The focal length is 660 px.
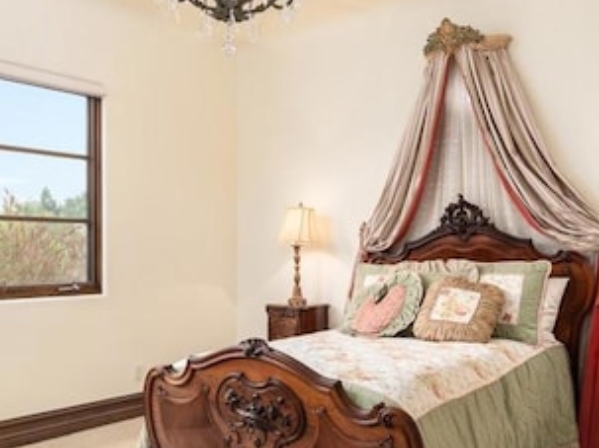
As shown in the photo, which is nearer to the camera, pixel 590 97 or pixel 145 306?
pixel 590 97

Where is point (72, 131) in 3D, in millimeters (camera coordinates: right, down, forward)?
(-1588, -653, 4633)

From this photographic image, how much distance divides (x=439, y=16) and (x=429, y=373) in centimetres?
269

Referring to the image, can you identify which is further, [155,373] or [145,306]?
[145,306]

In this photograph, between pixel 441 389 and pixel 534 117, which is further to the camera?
pixel 534 117

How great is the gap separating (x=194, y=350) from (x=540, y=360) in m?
2.82

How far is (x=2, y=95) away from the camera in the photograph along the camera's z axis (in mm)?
4235

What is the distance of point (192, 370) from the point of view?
2896 millimetres

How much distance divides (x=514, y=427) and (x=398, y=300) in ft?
3.27

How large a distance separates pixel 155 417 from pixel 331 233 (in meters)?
2.26

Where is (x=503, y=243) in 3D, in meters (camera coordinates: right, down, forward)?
(1.23, 0.12, 3.94)

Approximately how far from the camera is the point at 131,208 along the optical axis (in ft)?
15.7

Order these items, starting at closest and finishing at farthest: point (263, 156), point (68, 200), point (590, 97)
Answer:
1. point (590, 97)
2. point (68, 200)
3. point (263, 156)

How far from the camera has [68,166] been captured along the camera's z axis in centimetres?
460

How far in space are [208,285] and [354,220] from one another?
1.37m

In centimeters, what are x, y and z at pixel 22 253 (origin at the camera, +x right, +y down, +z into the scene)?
(-179, 19, 430)

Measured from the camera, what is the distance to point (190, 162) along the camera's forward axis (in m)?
5.23

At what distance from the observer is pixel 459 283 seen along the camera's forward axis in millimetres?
3620

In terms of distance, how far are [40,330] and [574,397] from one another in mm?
3239

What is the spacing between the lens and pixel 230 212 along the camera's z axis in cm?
557

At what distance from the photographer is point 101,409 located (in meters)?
4.57

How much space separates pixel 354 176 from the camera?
4836mm

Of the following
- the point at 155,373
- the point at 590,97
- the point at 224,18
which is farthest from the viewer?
the point at 590,97
